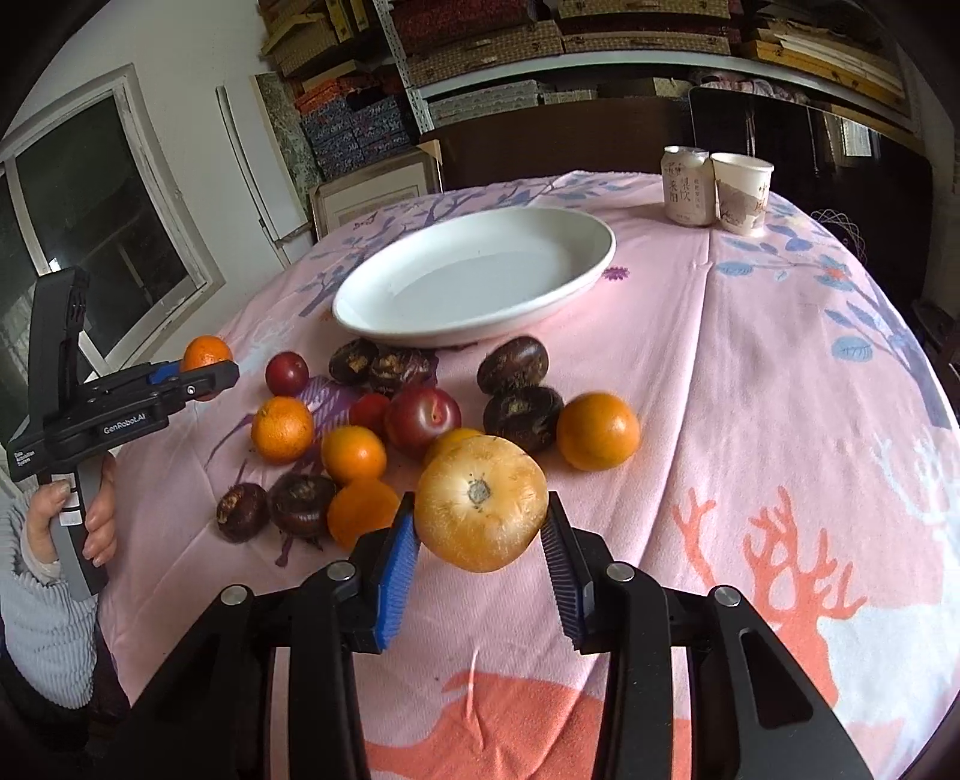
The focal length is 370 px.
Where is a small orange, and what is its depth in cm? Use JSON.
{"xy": [598, 431], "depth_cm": 15.3}
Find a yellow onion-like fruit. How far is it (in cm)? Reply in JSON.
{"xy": [481, 494], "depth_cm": 10.2}
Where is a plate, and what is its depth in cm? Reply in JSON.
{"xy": [485, 275], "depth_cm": 33.2}
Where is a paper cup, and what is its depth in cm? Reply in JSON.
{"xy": [741, 177], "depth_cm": 24.7}
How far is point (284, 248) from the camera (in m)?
1.332
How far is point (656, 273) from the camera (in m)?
0.278
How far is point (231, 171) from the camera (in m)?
0.984
